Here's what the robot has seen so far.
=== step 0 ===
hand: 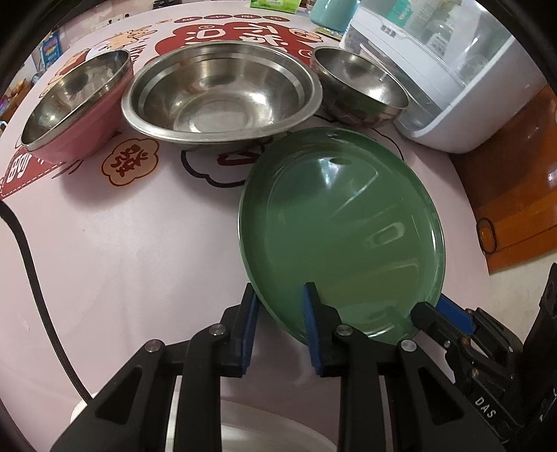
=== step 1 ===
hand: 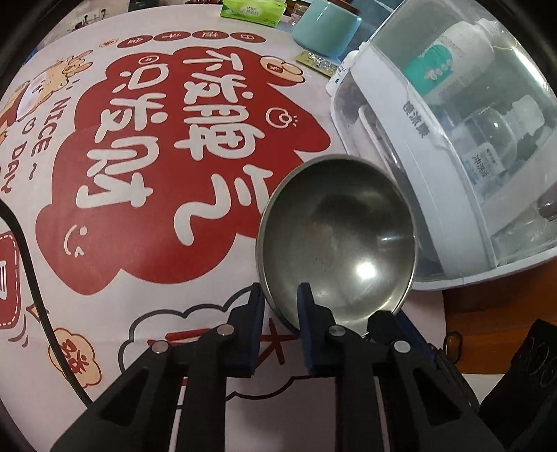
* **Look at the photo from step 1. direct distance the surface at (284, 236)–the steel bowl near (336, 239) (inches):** 1.5
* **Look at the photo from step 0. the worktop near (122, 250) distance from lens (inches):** 4.6
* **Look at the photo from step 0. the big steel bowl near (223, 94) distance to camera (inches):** 6.4
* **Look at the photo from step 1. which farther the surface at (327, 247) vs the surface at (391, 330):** surface at (327, 247)
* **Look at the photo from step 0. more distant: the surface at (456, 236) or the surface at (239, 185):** surface at (456, 236)
